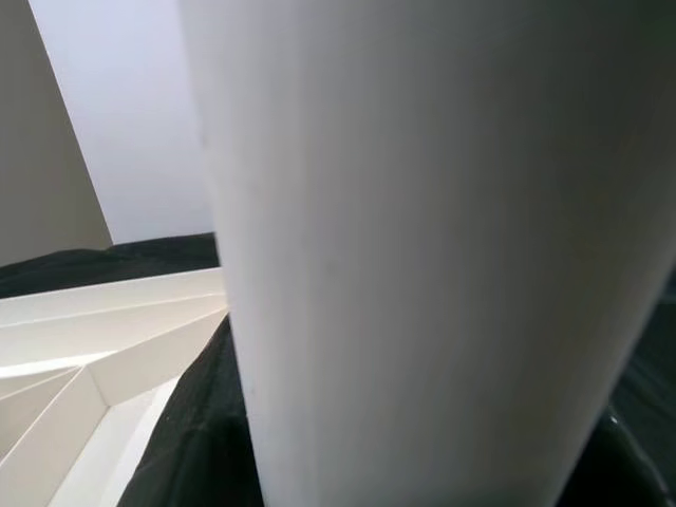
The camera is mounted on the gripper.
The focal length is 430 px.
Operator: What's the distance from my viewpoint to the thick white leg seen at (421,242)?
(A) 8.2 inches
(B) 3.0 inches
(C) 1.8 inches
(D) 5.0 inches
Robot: (C) 1.8 inches
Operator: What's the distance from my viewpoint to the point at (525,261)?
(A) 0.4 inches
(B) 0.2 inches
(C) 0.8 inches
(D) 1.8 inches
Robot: (D) 1.8 inches
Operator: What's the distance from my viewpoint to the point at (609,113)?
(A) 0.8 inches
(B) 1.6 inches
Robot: (B) 1.6 inches
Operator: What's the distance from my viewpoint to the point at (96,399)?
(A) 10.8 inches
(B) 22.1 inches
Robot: (A) 10.8 inches
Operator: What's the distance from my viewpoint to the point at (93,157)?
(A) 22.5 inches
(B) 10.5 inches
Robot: (A) 22.5 inches
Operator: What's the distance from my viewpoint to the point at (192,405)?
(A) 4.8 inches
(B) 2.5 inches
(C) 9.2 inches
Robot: (B) 2.5 inches
